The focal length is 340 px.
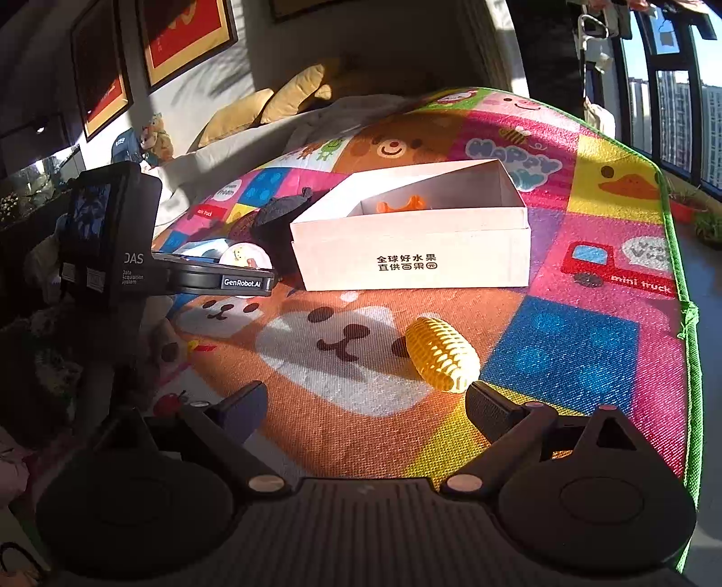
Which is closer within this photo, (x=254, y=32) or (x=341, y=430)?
(x=341, y=430)

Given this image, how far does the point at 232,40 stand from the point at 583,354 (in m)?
1.835

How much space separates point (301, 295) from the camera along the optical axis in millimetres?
313

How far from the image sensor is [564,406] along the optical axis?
0.153 meters

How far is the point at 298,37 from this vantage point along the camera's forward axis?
1125 millimetres

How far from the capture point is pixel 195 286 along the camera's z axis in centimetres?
20.2

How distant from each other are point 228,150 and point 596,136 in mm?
1381

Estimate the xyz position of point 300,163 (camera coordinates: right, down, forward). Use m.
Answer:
(-0.125, -0.271, 0.596)

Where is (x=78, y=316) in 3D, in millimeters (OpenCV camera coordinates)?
(-180, 7, 154)

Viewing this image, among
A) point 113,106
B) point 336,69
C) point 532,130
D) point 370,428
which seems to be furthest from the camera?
point 113,106

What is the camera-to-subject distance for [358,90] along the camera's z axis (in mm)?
1046

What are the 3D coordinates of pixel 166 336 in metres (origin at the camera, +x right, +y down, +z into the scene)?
(-0.148, 0.023, 0.219)

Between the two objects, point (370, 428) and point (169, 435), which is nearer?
point (169, 435)

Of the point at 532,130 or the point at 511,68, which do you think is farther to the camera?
the point at 511,68

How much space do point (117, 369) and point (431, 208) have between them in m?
0.392

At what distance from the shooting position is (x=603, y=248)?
0.276 metres

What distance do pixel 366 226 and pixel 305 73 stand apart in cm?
117.9

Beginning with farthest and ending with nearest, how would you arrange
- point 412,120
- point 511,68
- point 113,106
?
1. point 113,106
2. point 511,68
3. point 412,120

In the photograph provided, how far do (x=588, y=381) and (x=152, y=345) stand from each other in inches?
11.36

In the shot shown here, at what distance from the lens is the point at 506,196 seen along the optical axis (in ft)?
1.070

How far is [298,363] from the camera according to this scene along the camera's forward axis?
0.756 ft

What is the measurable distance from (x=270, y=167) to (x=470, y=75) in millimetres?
851

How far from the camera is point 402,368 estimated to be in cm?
20.8
